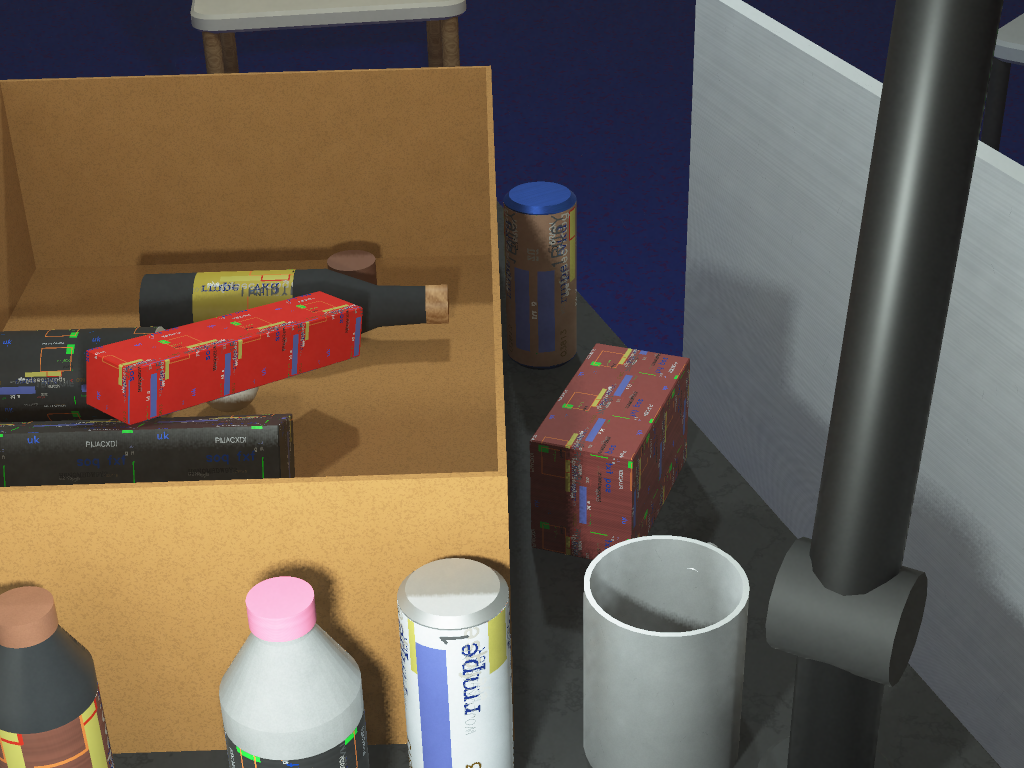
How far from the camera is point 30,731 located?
743mm

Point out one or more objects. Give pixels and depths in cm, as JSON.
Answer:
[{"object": "mug", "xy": [659, 673], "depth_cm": 76.7}, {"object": "box", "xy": [220, 356], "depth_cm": 101.9}]

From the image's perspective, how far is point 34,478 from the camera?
954 millimetres

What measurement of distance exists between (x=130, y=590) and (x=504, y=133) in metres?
2.558

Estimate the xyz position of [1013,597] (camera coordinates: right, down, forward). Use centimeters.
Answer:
(40.5, 17.2, 127.5)

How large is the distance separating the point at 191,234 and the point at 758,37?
56.9cm

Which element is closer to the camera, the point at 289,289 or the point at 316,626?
the point at 316,626

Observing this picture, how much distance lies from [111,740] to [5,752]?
9.3 cm

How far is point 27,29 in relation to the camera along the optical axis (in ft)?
12.953

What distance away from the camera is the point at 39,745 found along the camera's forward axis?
2.452 feet

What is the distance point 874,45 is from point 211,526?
10.531 feet

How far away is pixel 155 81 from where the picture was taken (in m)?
1.276

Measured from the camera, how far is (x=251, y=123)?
1.296 m

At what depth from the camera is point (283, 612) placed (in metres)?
0.686

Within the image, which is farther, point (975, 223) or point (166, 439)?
point (975, 223)

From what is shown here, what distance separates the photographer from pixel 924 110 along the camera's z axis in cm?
62.1

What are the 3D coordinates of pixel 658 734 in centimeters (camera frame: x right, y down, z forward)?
(7.3, 17.4, 78.6)

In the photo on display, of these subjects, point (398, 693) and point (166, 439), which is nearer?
point (398, 693)
